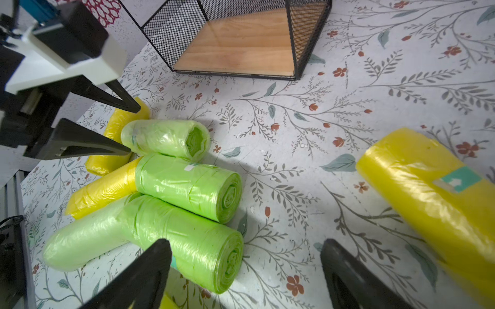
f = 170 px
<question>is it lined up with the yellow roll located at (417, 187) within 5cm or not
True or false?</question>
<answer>False</answer>
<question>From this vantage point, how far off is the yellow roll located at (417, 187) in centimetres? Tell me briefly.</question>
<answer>The yellow roll located at (417, 187) has a depth from the camera of 11.5cm.</answer>
